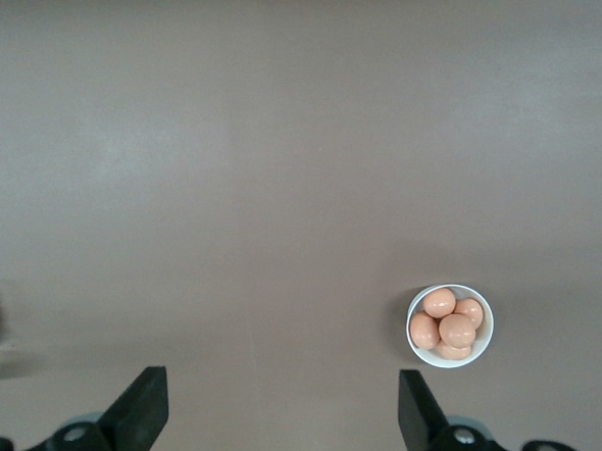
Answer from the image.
**Question:** left/right distance from the fingertips to the orange-brown egg seen at x=456, y=329
**Answer:** Estimate: 0.200 metres right.

**Question:** If I wanted my jaws lined up with the brown egg seen at x=440, y=301, how far would I slide sideways?
**Answer:** 0.184 metres right, approximately.

**Question:** Please report the distance between the lens and the brown egg seen at x=440, y=301.
**Answer:** Approximately 0.525 metres.

**Question:** If the end effector travels 0.8 metres straight along where it's pointed, does it stop short of the orange-brown egg seen at x=456, y=329? (yes/no)
**Answer:** no

